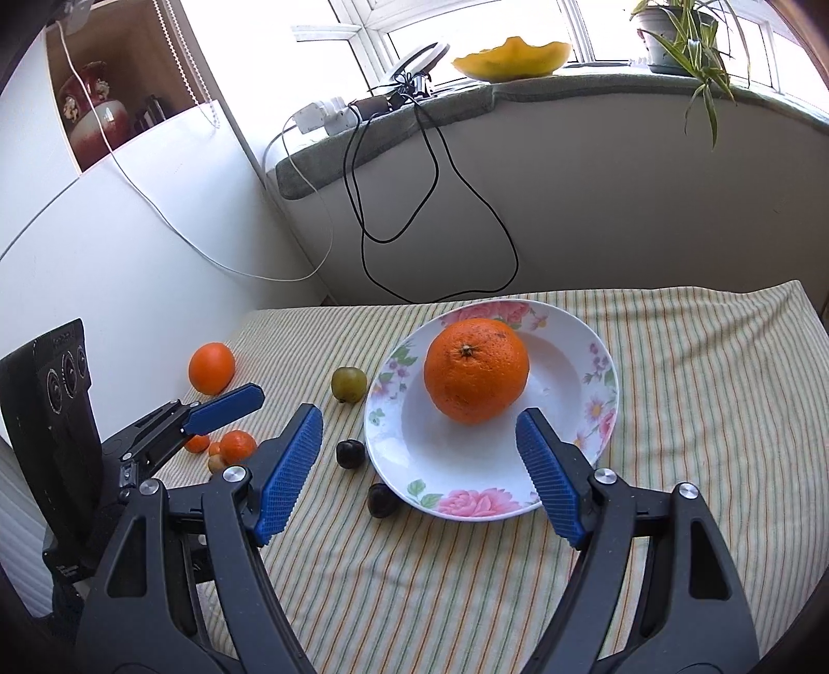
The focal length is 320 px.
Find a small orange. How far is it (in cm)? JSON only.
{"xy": [476, 366], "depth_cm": 18.9}
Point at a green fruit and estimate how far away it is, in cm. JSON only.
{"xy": [349, 384], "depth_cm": 27.1}
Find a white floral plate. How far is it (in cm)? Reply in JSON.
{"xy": [450, 469], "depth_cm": 19.6}
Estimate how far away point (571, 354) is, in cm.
21.2
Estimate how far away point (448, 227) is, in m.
0.487
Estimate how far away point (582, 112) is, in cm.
29.0
